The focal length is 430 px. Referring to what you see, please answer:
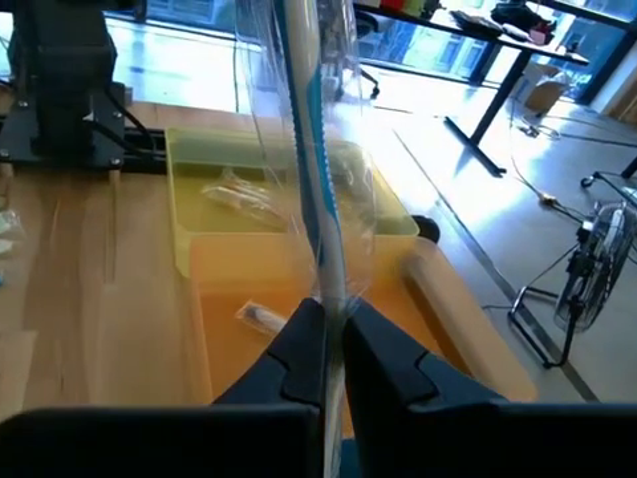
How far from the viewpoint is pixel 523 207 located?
2.650 meters

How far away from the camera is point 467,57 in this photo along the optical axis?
398.1 cm

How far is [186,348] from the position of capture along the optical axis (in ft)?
1.141

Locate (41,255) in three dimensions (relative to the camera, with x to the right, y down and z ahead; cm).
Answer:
(-24.9, 1.5, 37.1)

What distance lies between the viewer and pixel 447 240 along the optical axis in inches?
84.41

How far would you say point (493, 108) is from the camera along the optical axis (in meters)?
3.001

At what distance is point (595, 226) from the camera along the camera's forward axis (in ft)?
5.423

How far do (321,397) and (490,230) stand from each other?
2452 millimetres

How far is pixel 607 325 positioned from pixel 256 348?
2146 millimetres

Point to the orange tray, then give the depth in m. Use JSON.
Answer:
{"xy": [228, 348], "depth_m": 0.359}

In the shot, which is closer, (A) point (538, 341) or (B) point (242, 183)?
(B) point (242, 183)

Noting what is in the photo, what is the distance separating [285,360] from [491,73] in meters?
4.666

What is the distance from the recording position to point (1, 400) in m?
0.275

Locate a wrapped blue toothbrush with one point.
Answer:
[308,159]

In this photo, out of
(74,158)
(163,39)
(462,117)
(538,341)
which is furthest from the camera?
(462,117)

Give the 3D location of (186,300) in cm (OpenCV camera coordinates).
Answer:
(-12.0, 5.6, 38.4)

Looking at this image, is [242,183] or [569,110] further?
[569,110]

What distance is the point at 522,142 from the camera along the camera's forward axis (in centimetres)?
353.3

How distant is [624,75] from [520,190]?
9.593ft
